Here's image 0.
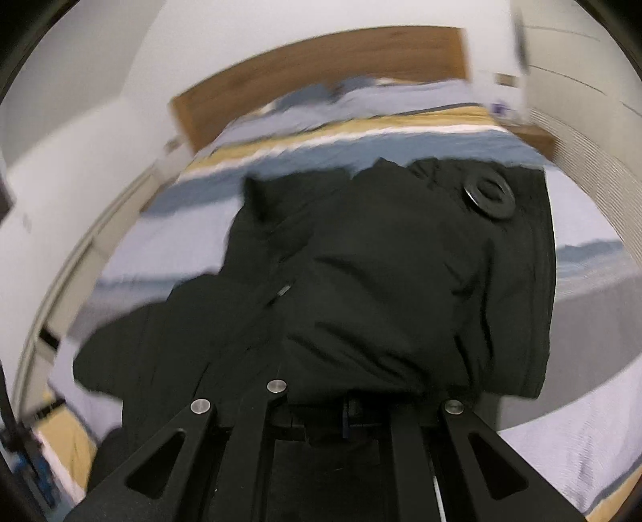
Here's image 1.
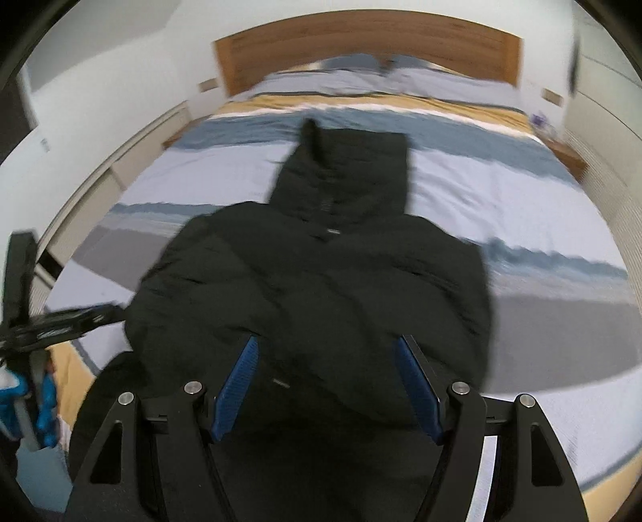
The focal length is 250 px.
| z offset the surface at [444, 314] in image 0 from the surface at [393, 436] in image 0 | 1.0 in |
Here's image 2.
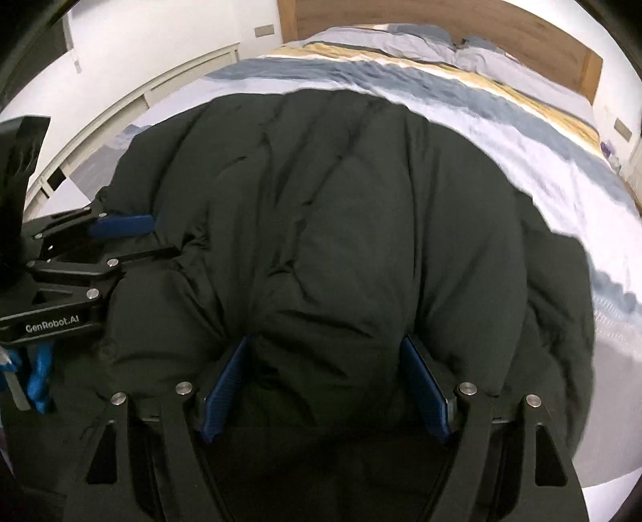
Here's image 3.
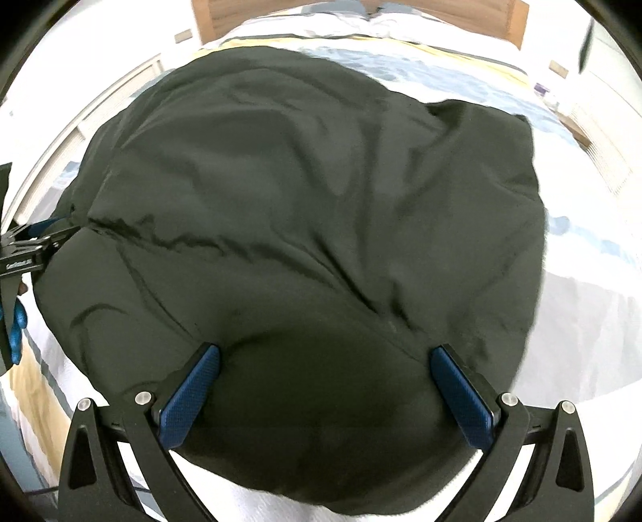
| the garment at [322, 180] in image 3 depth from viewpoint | 4.8 in |
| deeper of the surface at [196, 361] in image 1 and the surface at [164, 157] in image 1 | The surface at [164, 157] in image 1 |
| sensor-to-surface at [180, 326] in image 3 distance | 4.4 in |
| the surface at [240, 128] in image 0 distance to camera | 44.9 in |
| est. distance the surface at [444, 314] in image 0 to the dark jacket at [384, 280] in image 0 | 1.0 in |
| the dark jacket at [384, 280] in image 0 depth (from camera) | 3.0 in |
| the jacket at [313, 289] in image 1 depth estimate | 10.8 in |
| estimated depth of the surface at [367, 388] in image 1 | 7.8 in |
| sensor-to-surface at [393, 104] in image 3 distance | 5.4 in |
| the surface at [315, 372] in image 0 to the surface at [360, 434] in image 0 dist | 0.9 in |
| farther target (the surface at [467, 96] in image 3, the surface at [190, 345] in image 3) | The surface at [467, 96] in image 3 |
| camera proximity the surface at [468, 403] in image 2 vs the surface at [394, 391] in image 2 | The surface at [468, 403] in image 2 |
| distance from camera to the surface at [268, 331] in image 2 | 3.7 in |
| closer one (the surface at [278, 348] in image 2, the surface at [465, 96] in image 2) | The surface at [278, 348] in image 2 |
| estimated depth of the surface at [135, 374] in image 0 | 11.9 in |
